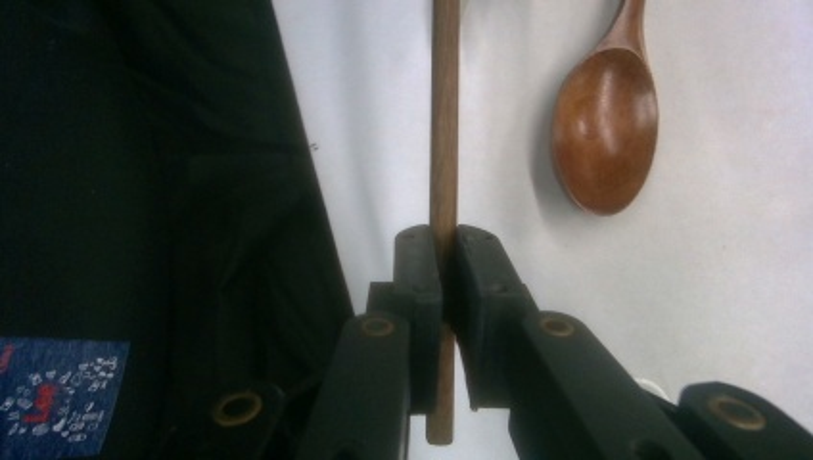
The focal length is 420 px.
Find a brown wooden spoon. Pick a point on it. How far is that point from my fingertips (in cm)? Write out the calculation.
Where the fingertips would meet: at (438, 262), depth ≈ 11.2 cm
Brown wooden spoon: at (604, 115), depth ≈ 15.0 cm
Forward = object depth − fingertip depth = 15.0 − 11.2 = 3.8 cm
Right of the fingertips ≈ 6.4 cm
Down from the fingertips ≈ -5.0 cm
Straight-line distance = √(forward² + right² + down²) = √(3.8² + 6.4² + (-5.0)²) = 9.0 cm
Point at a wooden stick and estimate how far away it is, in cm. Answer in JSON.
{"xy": [447, 150], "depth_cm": 8.6}
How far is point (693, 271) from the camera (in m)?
0.170
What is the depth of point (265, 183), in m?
0.207
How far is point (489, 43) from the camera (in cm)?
16.5
